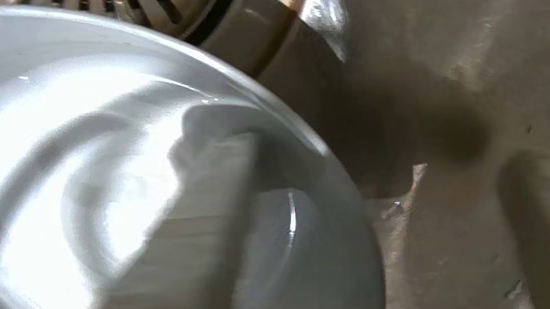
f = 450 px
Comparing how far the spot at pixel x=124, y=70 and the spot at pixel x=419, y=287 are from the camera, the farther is the spot at pixel x=419, y=287.
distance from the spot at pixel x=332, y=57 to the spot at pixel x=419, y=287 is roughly 4 in
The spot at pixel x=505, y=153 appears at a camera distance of 6 in.
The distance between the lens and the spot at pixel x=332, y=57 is 6 in.
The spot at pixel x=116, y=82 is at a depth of 5 in.
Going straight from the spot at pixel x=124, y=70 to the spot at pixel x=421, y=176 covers 4 in.
